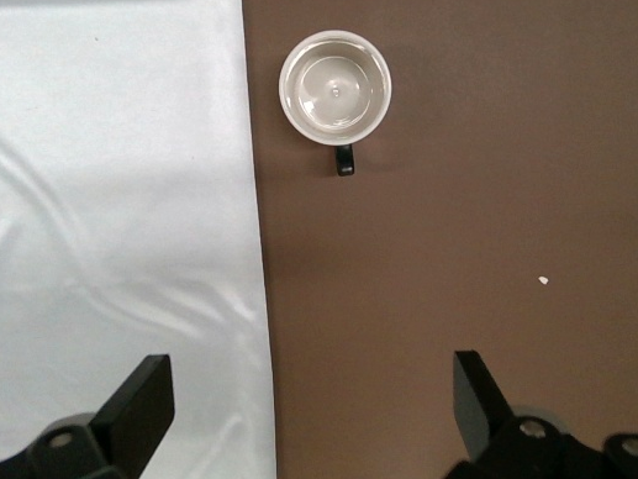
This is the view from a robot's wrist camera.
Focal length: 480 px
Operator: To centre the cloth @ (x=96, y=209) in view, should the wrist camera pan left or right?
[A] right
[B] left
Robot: B
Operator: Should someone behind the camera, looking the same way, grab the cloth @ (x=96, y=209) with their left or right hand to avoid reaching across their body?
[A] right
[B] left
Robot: B
